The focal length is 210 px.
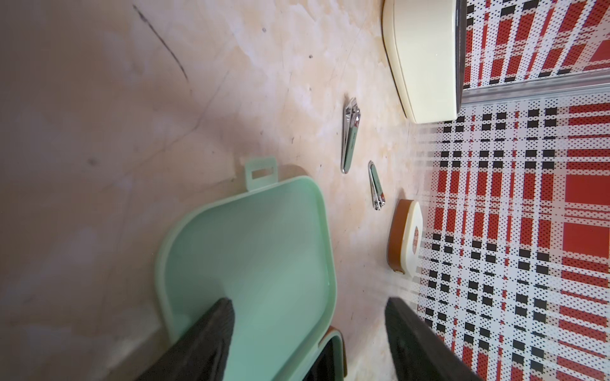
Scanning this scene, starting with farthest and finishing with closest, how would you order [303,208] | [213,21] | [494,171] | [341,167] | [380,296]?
[494,171], [380,296], [341,167], [303,208], [213,21]

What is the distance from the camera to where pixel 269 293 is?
12.3 centimetres

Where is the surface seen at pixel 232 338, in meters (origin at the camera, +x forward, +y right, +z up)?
(0.104, -0.036, -0.068)

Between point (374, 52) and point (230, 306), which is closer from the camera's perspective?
point (230, 306)

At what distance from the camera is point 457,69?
0.24 metres

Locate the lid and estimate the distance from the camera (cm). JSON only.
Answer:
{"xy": [257, 237], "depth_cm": 11.4}

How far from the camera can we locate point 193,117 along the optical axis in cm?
8.5

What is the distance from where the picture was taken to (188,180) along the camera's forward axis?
0.09 metres

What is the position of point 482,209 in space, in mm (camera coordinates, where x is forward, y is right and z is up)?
(634, 522, -59)

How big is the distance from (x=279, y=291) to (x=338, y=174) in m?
0.10

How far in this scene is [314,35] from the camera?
143 mm

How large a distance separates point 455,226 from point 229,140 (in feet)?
2.51

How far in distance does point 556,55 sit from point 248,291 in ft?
2.67

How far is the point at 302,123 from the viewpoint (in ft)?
0.46

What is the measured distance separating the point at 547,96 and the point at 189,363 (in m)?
0.92

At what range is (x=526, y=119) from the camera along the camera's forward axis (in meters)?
0.61

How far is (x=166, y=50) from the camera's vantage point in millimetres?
76

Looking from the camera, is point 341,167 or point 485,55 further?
point 485,55
